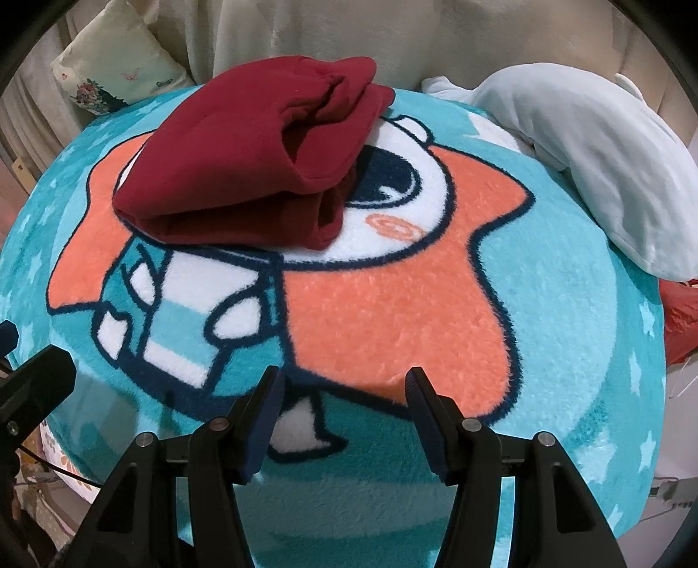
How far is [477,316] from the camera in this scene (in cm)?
15.3

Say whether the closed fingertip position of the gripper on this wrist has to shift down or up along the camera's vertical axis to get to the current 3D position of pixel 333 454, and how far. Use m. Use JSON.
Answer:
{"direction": "down", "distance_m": 0.042}

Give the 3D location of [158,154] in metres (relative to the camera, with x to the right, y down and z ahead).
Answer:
(-0.132, -0.103, 0.134)

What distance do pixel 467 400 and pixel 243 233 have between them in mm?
165

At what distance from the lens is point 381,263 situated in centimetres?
16.5

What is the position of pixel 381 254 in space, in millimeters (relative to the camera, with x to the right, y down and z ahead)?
(23, -30, 168)

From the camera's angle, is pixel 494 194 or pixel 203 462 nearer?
pixel 203 462

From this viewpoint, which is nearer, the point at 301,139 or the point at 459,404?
the point at 459,404

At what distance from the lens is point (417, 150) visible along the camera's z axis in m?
0.215

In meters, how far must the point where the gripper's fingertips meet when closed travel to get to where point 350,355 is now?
0.015

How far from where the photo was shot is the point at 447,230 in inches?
6.99

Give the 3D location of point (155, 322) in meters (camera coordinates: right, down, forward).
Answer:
(-0.126, 0.014, 0.144)

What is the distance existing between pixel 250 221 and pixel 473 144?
0.239 metres

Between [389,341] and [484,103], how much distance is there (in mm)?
340

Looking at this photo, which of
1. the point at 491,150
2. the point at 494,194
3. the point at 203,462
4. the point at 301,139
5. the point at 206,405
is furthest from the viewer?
the point at 491,150

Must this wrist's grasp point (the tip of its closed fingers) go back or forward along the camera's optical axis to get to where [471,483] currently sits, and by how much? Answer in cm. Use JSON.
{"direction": "back", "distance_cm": 7.9}

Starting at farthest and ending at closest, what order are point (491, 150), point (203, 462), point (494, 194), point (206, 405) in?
point (491, 150) → point (494, 194) → point (206, 405) → point (203, 462)

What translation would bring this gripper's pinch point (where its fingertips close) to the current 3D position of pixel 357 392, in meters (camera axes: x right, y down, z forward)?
(0.005, 0.011, 0.006)

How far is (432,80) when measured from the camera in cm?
28.9

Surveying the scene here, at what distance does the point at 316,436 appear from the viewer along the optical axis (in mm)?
125

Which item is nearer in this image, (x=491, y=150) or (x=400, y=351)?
(x=400, y=351)

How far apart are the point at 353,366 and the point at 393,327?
32 mm

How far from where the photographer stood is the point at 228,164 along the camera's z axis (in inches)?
4.51

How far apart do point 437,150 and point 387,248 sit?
5.35 inches

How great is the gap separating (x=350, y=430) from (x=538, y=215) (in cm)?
23.1

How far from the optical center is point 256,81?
0.549 ft

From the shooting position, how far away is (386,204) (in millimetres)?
185
